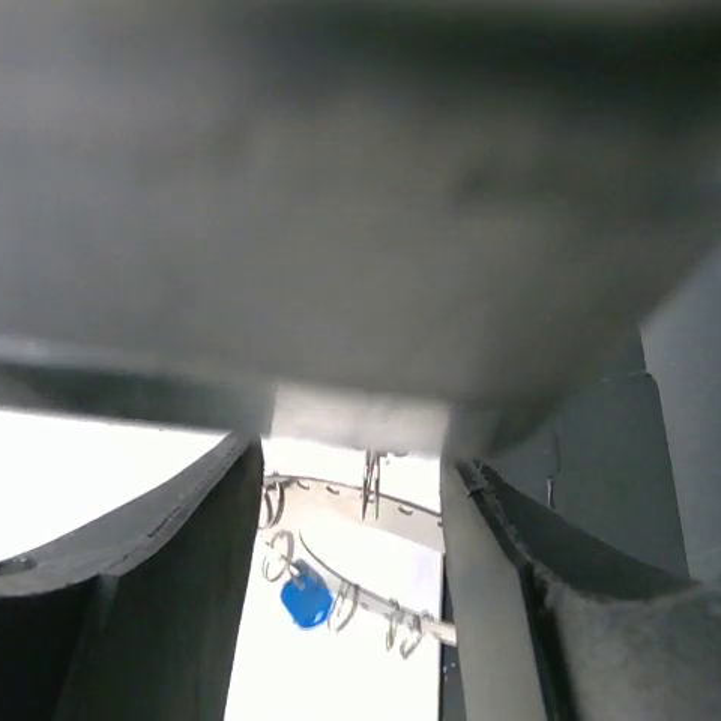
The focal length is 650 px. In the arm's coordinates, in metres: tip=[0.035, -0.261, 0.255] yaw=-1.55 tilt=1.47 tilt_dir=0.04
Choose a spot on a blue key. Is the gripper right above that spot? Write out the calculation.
Blue key: at (307, 597)
Going straight down, the gripper lands at: (454, 648)
Offset right in the picture ~ -0.085 m
Offset up in the picture ~ 0.031 m
Picture right, in the arm's axes = (cos(yaw), sin(yaw)) = (cos(-1.55), sin(-1.55)) = (0.021, -1.000)
Picture up, in the arm's axes = (-sin(yaw), cos(yaw)) = (1.000, 0.021)
Move = offset right * picture right + offset up * picture up = -0.085 * (0.021, -1.000) + 0.031 * (1.000, 0.021) = (0.029, 0.086) m
New position = tip + move = (0.035, -0.261) + (0.029, 0.086) = (0.064, -0.175) m
Distance to move = sqrt(0.029**2 + 0.086**2) = 0.091 m
Lined up (within 0.02 m)? 0.091 >= 0.02, so no
